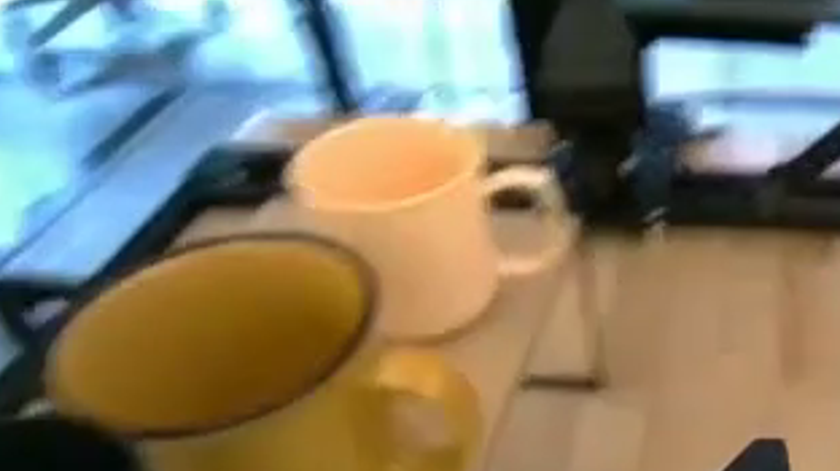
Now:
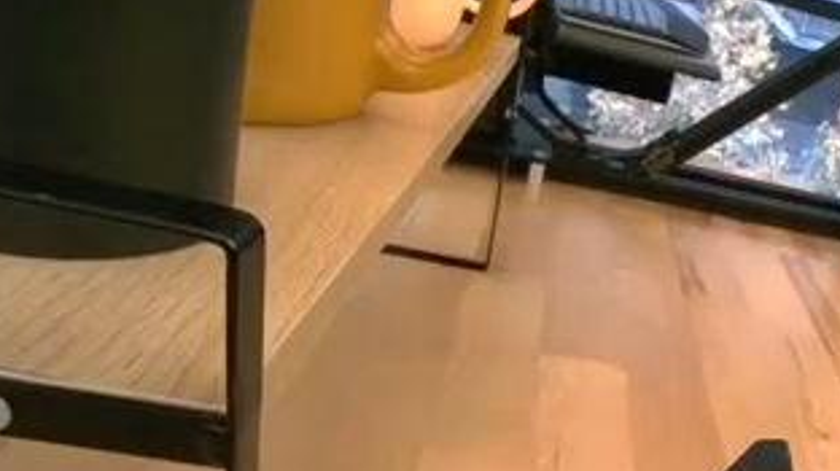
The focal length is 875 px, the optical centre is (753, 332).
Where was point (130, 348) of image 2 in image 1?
out of view
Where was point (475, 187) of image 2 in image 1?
[600, 262]
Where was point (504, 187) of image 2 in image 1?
[628, 252]
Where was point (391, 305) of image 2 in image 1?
[516, 459]
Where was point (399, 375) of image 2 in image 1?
out of view
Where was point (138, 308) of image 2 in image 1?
out of view
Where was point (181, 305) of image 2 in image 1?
out of view
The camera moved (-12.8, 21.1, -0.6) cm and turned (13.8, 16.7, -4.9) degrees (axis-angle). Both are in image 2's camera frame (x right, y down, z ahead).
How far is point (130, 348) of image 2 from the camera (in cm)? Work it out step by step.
In image 1: out of view, so can't triangulate
Estimated depth ≈ 15.4 cm
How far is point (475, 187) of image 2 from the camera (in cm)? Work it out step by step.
In image 1: (600, 262)
Lens distortion: small
Without the rotation = (600, 262) rotated by (-13.8, -16.7, 4.9) degrees = (309, 453)
Parallax in y = 453 - 187 = 266 px
Pixels from centre = 453 - 332 = 121 px
Depth = (focal length · move down - pixels from centre · move ahead) / parallax = (875 · 21.1 - 121 · (-0.6)) / 266 = (18462.5 - (-72.6)) / 266 = 18535.1 / 266 = 69.7 cm
